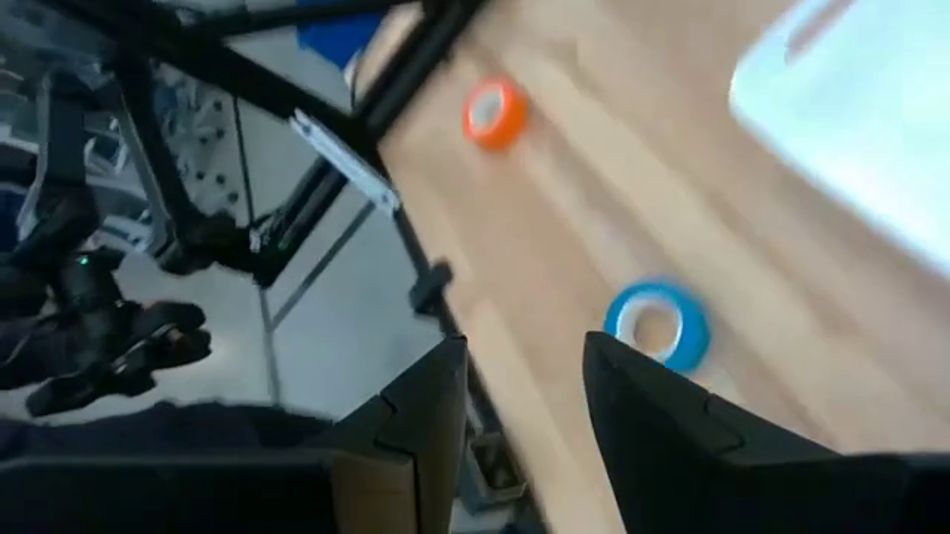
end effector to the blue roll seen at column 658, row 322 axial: 7in
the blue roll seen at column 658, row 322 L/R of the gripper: Right
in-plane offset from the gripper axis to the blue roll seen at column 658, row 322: 4in to the right and 3in down
